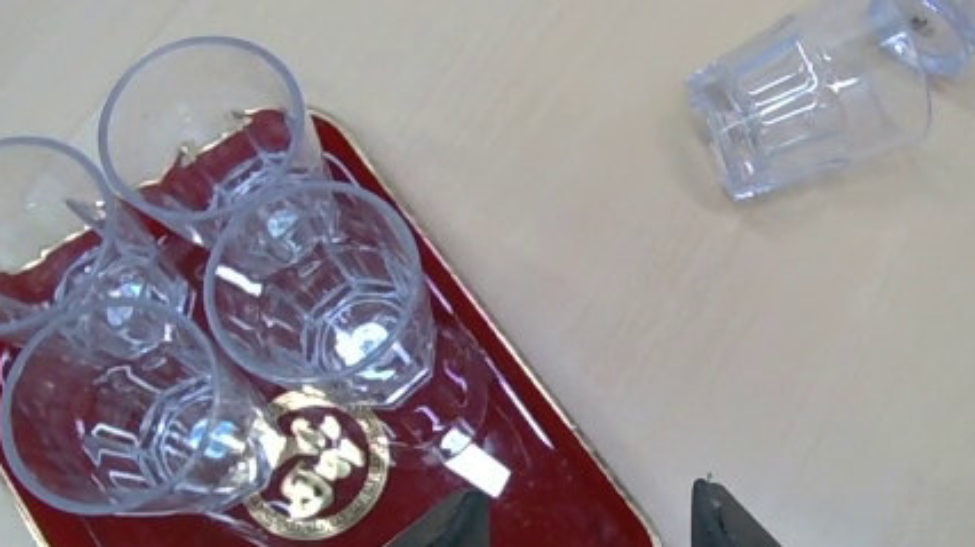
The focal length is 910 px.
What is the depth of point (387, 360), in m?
0.32
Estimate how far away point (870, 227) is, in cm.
34.8
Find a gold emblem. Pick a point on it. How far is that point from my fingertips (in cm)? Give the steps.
Where the fingertips would meet: at (588, 508), depth: about 14.9 cm
Gold emblem: at (333, 463), depth: about 32.3 cm
Forward = object depth - fingertip depth = 32.3 - 14.9 = 17.4 cm
Right of the fingertips: about -9.7 cm
Down from the fingertips: about 0.7 cm
Total distance = sqrt(forward^2 + right^2 + down^2) = sqrt(17.4^2 + (-9.7)^2 + 0.7^2) = 19.9 cm
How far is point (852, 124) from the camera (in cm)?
31.9
